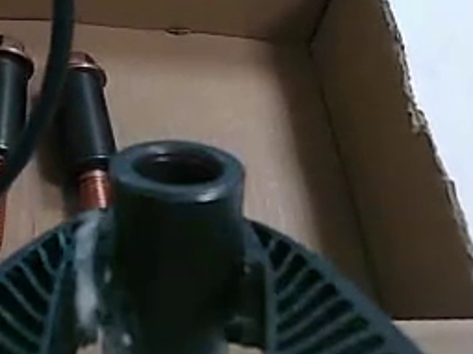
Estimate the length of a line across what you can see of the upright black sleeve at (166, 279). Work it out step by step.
Real size ≈ 2.1 cm
Endpoints: (103, 278), (242, 281)
Size in the image = √((242 - 103)² + (281 - 278)²) = 139 px
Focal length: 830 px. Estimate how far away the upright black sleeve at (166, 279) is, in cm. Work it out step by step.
Depth = focal length × real size / size in the image = 830 × 2.1 / 139 = 12.5 cm
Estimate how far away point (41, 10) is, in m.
0.31
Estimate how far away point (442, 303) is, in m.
0.24
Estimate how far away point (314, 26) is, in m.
0.34
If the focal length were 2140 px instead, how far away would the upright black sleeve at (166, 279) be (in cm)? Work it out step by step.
Depth = focal length × real size / size in the image = 2140 × 2.1 / 139 = 32.3 cm
